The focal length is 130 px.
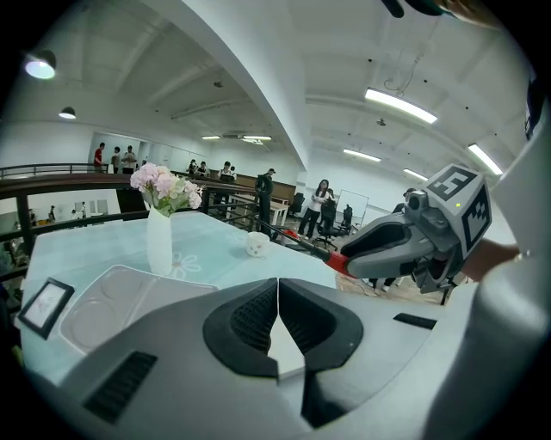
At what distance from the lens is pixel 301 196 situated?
553.3 cm

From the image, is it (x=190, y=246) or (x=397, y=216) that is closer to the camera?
(x=397, y=216)

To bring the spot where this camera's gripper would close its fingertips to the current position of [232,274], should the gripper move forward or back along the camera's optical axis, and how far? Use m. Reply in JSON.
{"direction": "forward", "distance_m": 0.314}

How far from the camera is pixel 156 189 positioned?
0.725ft

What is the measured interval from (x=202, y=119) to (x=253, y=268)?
247.28 inches

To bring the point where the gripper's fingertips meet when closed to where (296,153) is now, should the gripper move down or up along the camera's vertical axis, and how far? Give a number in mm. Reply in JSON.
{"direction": "up", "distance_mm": 1904}

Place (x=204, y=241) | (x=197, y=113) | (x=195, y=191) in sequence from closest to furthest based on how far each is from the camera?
(x=195, y=191) < (x=204, y=241) < (x=197, y=113)

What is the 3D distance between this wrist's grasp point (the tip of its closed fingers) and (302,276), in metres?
0.460

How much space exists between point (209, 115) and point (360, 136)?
542.7 cm

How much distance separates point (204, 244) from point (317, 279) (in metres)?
0.529

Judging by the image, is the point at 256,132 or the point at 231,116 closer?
the point at 231,116

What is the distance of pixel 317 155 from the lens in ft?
17.148

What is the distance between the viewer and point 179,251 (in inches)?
17.32

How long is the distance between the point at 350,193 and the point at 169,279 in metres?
5.920

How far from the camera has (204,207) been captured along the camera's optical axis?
1138mm

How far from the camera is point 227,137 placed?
5.067 metres

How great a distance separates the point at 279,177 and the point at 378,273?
5.830 metres

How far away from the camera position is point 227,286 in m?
0.362

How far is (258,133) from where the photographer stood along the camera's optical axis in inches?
195.74

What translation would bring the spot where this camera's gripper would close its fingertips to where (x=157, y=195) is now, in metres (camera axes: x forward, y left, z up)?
(0.121, 0.275, 0.104)

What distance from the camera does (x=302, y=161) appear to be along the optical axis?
4.285 meters

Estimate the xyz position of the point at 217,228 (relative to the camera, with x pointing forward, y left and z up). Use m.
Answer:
(0.780, 0.369, -0.065)

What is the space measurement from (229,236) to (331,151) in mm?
5895

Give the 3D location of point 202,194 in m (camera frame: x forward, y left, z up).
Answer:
(1.110, 0.679, 0.218)

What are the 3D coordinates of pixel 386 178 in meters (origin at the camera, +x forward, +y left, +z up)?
(4.419, -4.729, 1.692)

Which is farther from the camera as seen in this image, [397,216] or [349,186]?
[349,186]

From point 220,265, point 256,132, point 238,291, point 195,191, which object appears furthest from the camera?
point 256,132
